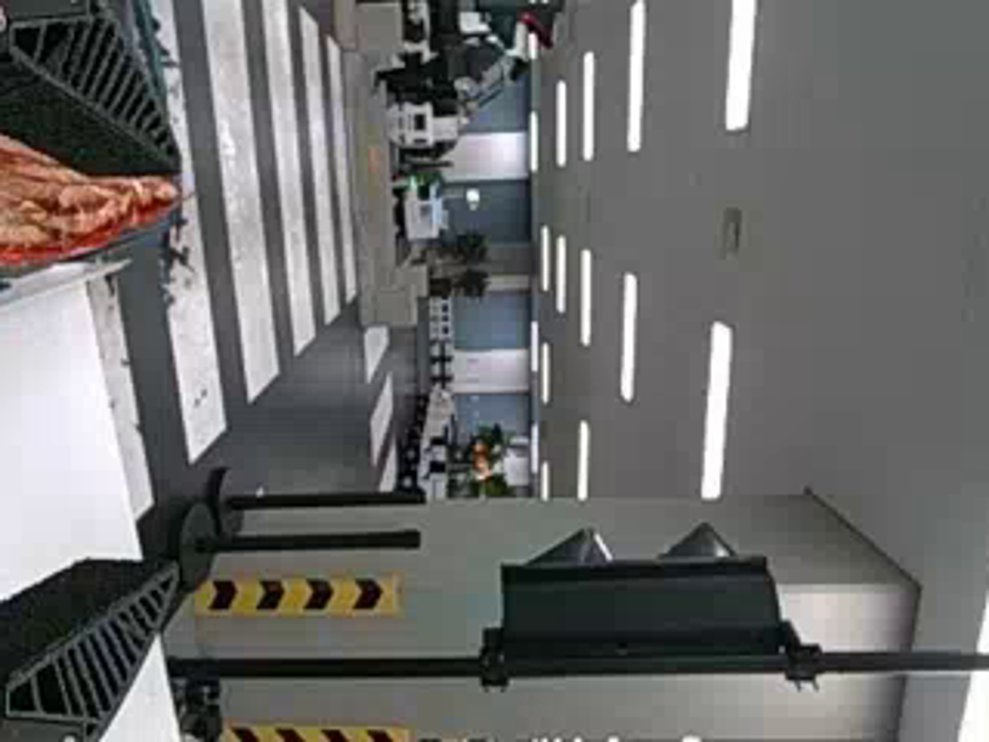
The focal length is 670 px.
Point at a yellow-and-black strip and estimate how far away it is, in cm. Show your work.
Pixel: (301, 595)
Edges: (196, 598), (397, 598)
Apparent span = 397 − 196 = 201 px
Actual span ≈ 77.6 cm
Distance from the camera = focal length × actual span / apparent span = 670 × 77.6 / 201 = 258.7 cm
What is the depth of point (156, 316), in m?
2.36
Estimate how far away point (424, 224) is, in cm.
923.2
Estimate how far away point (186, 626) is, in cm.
253.0
